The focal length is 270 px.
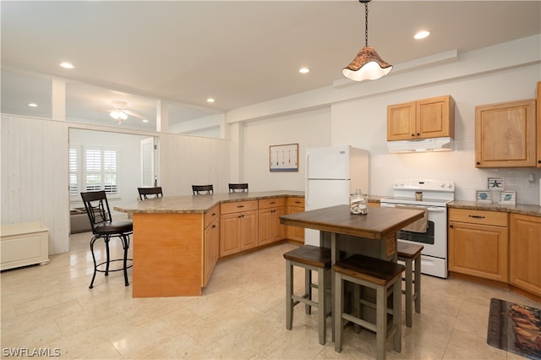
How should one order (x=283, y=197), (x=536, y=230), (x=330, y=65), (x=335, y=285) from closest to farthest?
1. (x=335, y=285)
2. (x=536, y=230)
3. (x=330, y=65)
4. (x=283, y=197)

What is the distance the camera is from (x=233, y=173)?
6.43 m

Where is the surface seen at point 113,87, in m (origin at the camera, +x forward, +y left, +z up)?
(4.62, 2.70, 1.59)

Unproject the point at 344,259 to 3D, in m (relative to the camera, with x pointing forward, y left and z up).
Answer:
(1.95, -0.54, -0.58)

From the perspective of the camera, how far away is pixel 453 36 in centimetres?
298

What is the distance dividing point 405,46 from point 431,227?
2.18 m

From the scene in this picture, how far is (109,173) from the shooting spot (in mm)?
7891

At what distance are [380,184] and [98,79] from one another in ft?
15.6

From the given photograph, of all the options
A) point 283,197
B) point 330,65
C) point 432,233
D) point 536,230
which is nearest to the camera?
point 536,230

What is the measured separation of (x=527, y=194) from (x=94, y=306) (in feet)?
15.5

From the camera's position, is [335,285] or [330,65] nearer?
[335,285]

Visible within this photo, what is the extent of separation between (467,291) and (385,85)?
2841 millimetres

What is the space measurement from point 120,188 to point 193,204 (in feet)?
20.9

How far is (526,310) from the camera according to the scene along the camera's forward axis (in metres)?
2.41

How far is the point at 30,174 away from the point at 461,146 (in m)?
6.01

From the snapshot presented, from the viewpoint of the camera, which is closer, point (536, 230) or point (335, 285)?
point (335, 285)

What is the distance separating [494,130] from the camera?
304 centimetres

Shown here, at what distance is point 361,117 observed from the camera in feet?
14.3

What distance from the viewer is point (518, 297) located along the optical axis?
267 centimetres

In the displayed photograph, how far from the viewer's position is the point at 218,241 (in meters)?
3.61

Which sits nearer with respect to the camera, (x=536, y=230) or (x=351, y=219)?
(x=351, y=219)

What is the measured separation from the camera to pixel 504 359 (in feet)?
5.90

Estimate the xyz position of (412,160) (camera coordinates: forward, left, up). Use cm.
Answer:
(386, -205, 29)
